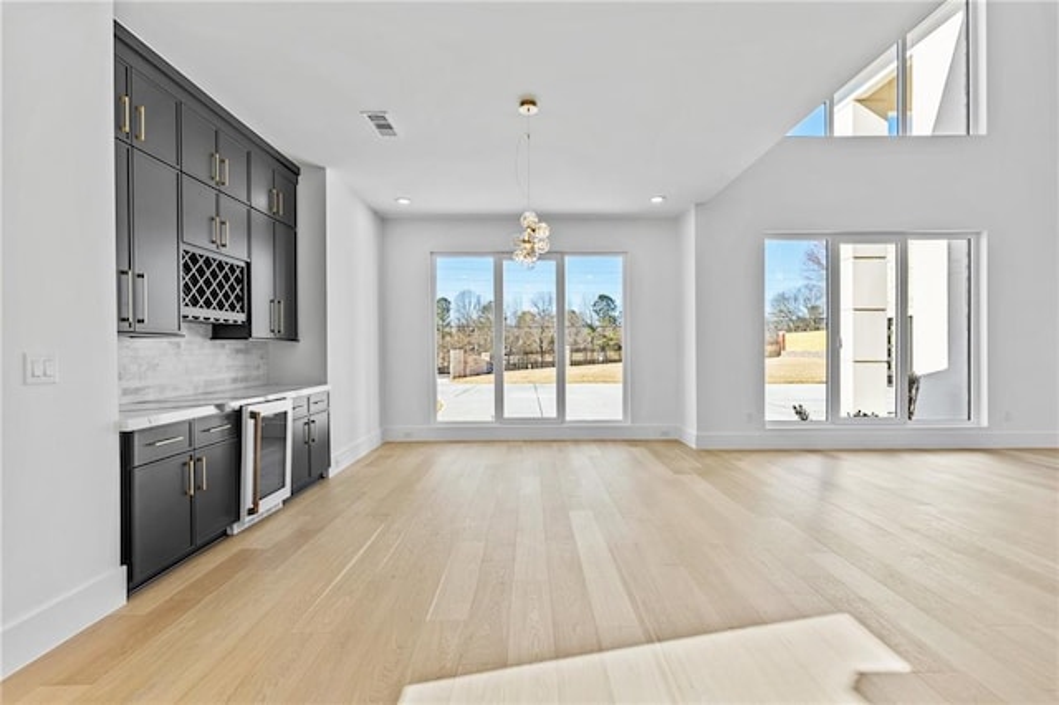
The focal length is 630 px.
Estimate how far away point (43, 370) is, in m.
2.461
